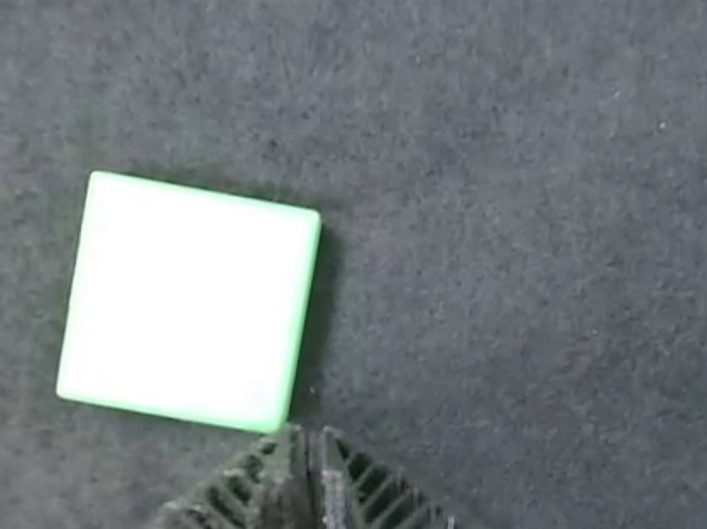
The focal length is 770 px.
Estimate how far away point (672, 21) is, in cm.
12.9
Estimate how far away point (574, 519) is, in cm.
13.3
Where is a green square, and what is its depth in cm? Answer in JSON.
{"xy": [190, 299], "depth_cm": 12.0}
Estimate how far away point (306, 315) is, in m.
0.130
